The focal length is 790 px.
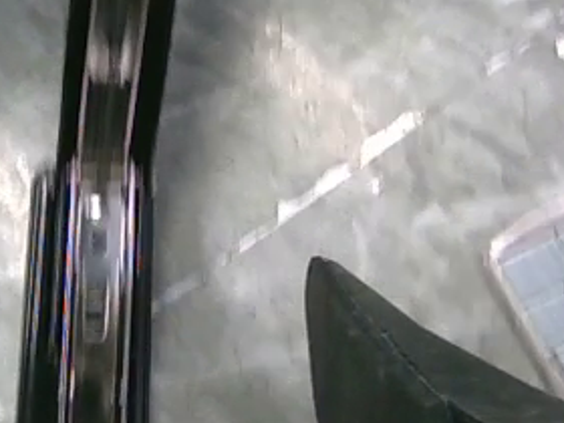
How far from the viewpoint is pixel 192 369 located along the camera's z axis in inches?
8.34

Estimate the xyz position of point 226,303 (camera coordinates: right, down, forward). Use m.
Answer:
(-0.015, 0.024, 0.213)

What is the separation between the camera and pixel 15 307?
0.216 meters

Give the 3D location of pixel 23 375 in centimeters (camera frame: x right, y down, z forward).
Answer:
(-6.9, 4.4, 20.5)

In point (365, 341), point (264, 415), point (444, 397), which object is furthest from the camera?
point (264, 415)

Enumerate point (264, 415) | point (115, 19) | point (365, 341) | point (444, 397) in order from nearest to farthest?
point (444, 397) → point (365, 341) → point (115, 19) → point (264, 415)

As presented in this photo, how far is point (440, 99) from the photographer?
0.217 m

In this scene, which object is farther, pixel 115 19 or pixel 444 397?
pixel 115 19

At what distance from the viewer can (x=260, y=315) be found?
0.697 ft

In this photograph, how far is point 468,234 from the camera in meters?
0.213

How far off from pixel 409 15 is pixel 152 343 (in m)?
0.112

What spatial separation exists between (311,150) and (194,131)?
0.106 ft

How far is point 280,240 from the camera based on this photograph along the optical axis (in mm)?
214

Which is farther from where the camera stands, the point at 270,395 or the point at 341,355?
the point at 270,395

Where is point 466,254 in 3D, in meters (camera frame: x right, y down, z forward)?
(0.046, 0.011, 0.212)

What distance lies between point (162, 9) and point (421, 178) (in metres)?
0.084

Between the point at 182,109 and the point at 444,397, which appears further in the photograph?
the point at 182,109

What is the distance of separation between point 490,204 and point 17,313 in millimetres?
130

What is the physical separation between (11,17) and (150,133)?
0.072 m

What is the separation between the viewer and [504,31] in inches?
8.58

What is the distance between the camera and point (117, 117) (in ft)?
0.592

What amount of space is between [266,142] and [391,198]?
0.119ft

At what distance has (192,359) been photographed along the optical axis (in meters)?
0.212
